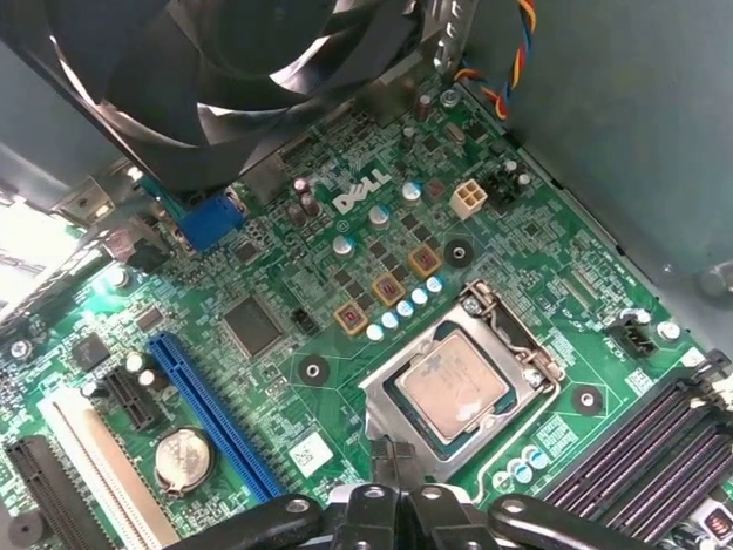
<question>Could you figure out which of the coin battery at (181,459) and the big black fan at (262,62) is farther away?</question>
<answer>The coin battery.</answer>
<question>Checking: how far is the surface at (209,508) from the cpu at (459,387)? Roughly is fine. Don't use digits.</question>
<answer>Ten centimetres.</answer>
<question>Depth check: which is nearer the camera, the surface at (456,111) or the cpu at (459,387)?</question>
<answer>The cpu at (459,387).</answer>
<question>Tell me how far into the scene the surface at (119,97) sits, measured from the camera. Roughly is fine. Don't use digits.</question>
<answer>Ten centimetres.</answer>
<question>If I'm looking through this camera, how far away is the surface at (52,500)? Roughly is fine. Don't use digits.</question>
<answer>Sixteen centimetres.</answer>
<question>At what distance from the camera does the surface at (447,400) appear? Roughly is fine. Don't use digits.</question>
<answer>Seventeen centimetres.</answer>
